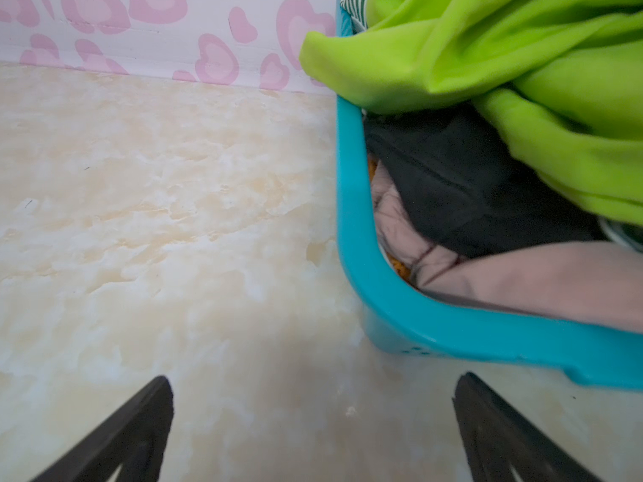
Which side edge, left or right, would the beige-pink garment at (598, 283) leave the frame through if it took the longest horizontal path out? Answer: left
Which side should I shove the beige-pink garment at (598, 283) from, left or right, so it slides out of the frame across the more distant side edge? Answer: right
